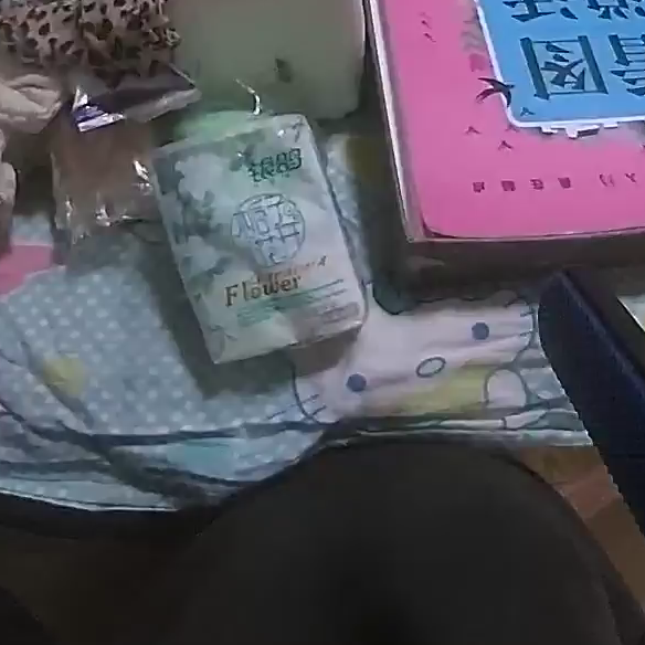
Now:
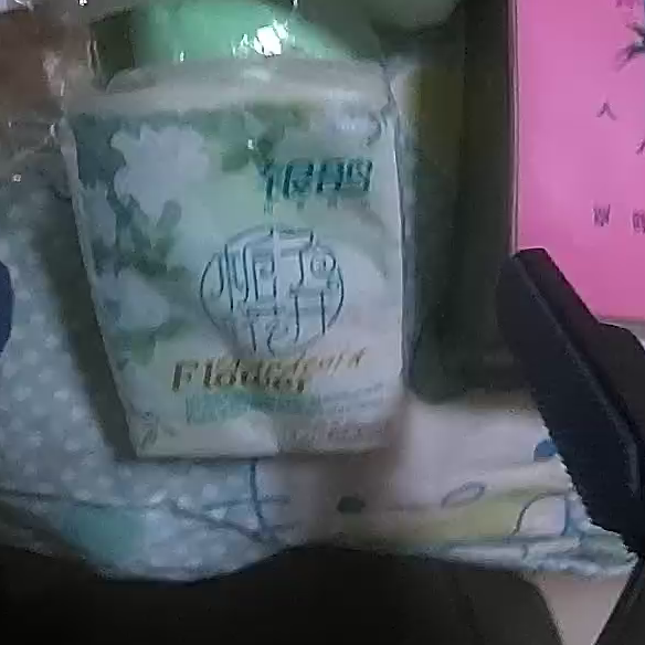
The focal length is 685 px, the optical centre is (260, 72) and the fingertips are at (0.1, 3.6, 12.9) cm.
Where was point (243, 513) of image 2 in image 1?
[292, 412]
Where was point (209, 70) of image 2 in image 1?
[216, 129]
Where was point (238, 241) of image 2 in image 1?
[244, 205]
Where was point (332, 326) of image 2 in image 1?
[303, 243]
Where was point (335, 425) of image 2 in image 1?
[324, 310]
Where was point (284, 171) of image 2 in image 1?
[259, 165]
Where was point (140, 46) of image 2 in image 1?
[179, 132]
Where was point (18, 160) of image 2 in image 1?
[125, 209]
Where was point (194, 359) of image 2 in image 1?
[236, 282]
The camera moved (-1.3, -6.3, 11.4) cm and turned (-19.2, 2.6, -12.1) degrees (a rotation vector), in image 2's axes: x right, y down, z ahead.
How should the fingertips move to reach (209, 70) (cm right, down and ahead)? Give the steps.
Match in image 1: (216, 129)
Lens distortion: small
Without the rotation = (216, 129) rotated by (19.2, -2.6, 12.1) degrees = (196, -117)
Disparity in y = -117 - 70 = -187 px
Pixels from centre = -117 - 72 = -189 px
Depth = (focal length * move down - pixels from centre * move ahead) / disparity = (685 * (-6.3) - (-189) * 11.4) / (-187) = (-4315.5 - (-2154.6)) / (-187) = -2160.9 / (-187) = 11.6 cm
Right of the camera = (x - centre x) * depth / focal length = (209 - 260) * 11.6 / 685 = -0.9 cm
Down from the camera = (y - centre y) * depth / focal length = (70 - 72) * 11.6 / 685 = 0.0 cm
Offset = (right, down, depth) - fingertips = (-0.9, 0.0, 11.6) - (0.1, 3.6, 12.9) = (-1.0, -3.6, -1.3) cm
Would closing now pinch that exact spot? no
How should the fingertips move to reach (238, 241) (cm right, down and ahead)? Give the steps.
Match in image 1: (244, 205)
Lens distortion: small
Without the rotation = (244, 205) rotated by (19.2, -2.6, 12.1) degrees = (210, -35)
Disparity in y = -35 - 241 = -276 px
Pixels from centre = -35 - 72 = -107 px
Depth = (focal length * move down - pixels from centre * move ahead) / disparity = (685 * (-6.3) - (-107) * 11.4) / (-276) = (-4315.5 - (-1219.8)) / (-276) = -3095.7 / (-276) = 11.2 cm
Right of the camera = (x - centre x) * depth / focal length = (238 - 260) * 11.2 / 685 = -0.4 cm
Down from the camera = (y - centre y) * depth / focal length = (241 - 72) * 11.2 / 685 = 2.8 cm
Offset = (right, down, depth) - fingertips = (-0.4, 2.8, 11.2) - (0.1, 3.6, 12.9) = (-0.5, -0.8, -1.7) cm
Would closing now pinch that exact spot? maybe
